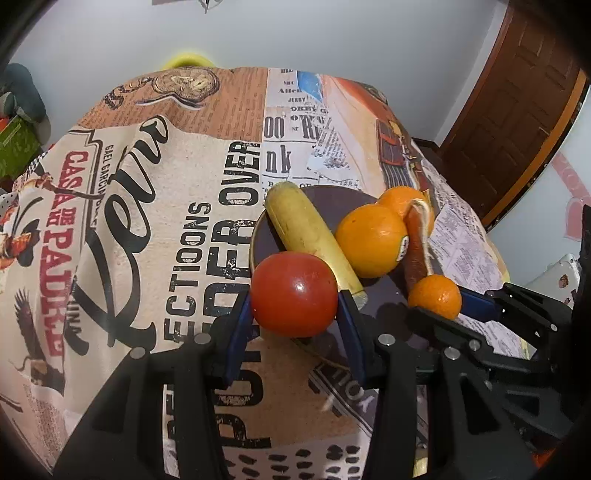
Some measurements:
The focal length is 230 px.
Query: Find a tangerine. Give the pixel, then the depth in inches.
Result: 434,296, 4.4 in
Query: Where in the image do you see the red tomato, and how far from the camera (in inches)?
Result: 294,294, 3.9 in
Query: From the camera, how far is the spot at pixel 356,313? Tell me briefly.
Result: Somewhere near 3.7 in.
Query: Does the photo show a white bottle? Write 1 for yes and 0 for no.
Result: 0
Query: in the picture how much farther away the spot at pixel 126,316 is than the spot at pixel 305,266
Tell me briefly.
Result: Roughly 0.8 in farther from the camera.
